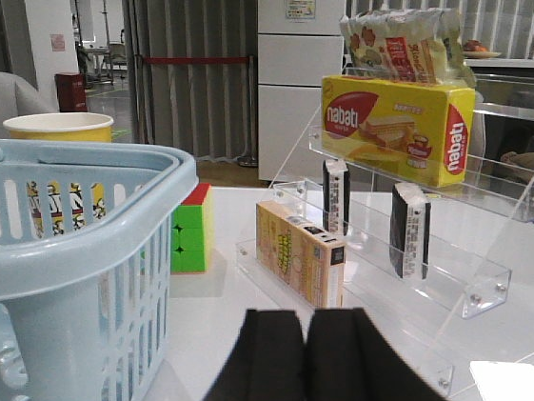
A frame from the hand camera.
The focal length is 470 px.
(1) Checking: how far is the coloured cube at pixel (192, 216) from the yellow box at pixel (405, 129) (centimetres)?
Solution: Close to 26.3 cm.
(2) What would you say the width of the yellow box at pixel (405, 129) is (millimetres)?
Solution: About 92 mm across.
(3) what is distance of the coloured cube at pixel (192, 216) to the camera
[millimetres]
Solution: Roughly 557 mm from the viewpoint.
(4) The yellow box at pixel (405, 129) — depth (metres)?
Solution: 0.471 m.
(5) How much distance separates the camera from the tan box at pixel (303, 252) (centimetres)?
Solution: The depth is 50.1 cm.
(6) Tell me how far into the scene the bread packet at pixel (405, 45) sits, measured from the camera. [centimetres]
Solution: 49.7 cm or so.
